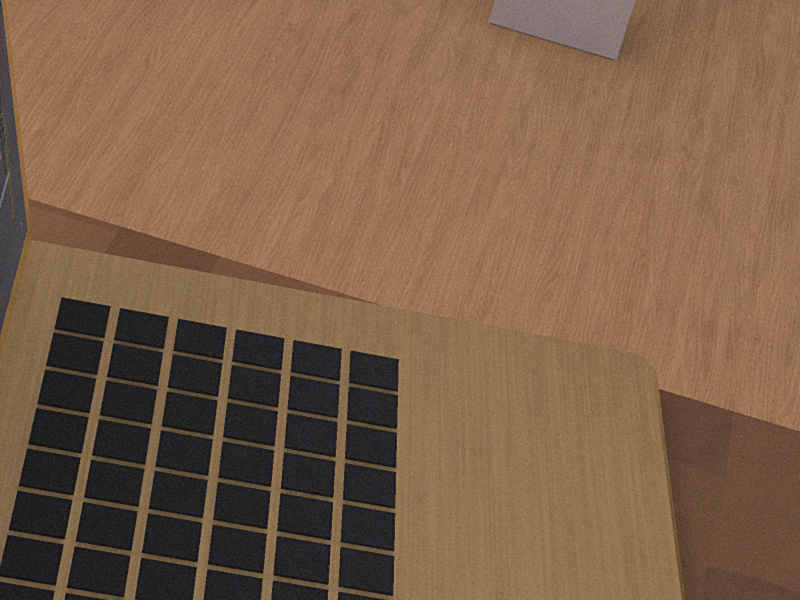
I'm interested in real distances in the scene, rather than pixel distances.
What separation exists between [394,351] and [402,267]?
1282 millimetres

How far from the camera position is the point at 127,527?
65.6cm

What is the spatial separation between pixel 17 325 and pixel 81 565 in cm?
10.9

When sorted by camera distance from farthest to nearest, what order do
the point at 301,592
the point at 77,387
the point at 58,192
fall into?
the point at 58,192 > the point at 77,387 > the point at 301,592

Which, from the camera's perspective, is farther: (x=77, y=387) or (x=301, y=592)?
(x=77, y=387)

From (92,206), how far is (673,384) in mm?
530

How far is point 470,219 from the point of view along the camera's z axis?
212.0 centimetres

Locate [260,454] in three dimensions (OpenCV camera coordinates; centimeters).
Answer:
(-4.2, 4.7, 69.5)

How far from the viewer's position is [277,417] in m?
0.712

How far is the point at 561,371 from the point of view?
764mm

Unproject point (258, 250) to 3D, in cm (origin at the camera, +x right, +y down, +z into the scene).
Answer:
(-12.4, -4.3, 200.6)

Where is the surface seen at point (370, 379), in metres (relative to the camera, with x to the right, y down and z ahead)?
(-0.009, 0.026, 0.736)

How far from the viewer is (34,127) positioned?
2084 millimetres

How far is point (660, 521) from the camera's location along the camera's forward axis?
0.713 metres

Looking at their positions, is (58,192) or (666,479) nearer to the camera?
(666,479)

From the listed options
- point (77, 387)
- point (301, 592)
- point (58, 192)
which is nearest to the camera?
point (301, 592)

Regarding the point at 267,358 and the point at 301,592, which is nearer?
the point at 301,592

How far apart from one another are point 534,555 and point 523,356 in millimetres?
98

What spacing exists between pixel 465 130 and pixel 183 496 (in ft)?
5.232

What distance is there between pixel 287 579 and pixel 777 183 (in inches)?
67.06

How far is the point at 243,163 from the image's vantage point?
6.929ft

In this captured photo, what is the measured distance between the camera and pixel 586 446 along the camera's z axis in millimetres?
735

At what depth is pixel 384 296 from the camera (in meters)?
1.993
